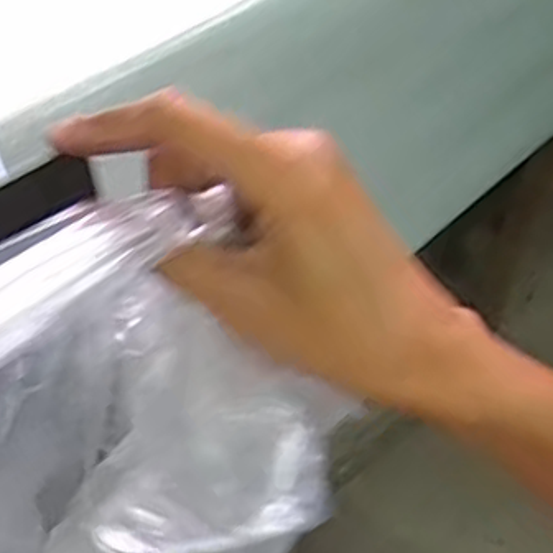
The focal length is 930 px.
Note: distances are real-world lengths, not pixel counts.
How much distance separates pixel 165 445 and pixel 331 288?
0.224 feet

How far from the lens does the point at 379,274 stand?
28.6 cm

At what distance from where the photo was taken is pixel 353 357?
281 millimetres

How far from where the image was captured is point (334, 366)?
282 millimetres

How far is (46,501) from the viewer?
11.94 inches

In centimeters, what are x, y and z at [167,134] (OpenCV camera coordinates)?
(-3.2, -4.2, 27.3)

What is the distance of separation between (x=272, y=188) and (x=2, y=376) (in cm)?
9.2

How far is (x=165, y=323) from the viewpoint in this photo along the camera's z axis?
0.986ft

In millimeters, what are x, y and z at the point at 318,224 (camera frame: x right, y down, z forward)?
(12, -15, 270)

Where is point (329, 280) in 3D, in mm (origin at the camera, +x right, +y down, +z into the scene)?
(15, 1, 271)

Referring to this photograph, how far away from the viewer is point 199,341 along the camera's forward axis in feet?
0.976

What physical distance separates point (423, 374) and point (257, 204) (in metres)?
0.072

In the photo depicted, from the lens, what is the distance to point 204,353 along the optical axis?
0.296 m

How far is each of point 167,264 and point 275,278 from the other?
0.034 meters

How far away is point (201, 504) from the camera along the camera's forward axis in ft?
0.863

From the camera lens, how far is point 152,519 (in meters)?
0.254
